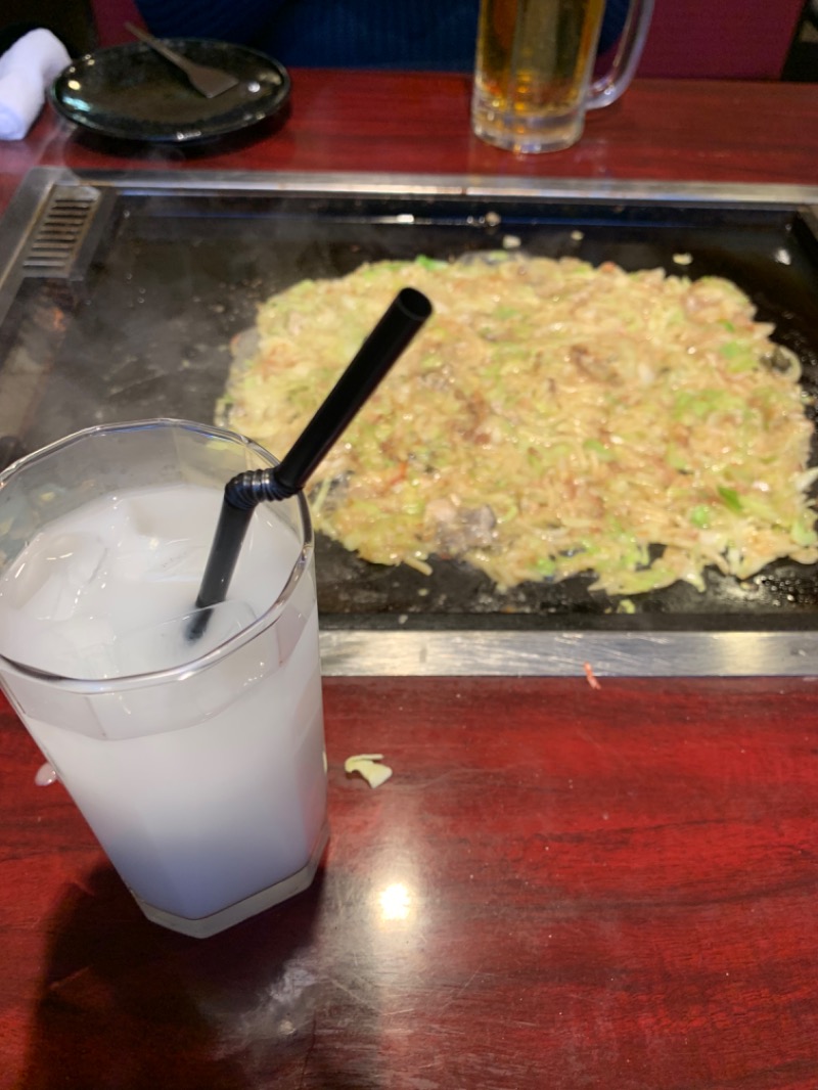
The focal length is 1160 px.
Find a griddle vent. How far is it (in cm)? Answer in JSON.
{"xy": [60, 233], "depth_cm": 79.7}
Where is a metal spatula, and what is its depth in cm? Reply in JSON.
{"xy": [190, 69], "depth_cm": 88.9}
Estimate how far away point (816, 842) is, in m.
0.521
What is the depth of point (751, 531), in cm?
65.4
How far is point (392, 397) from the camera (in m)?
0.729
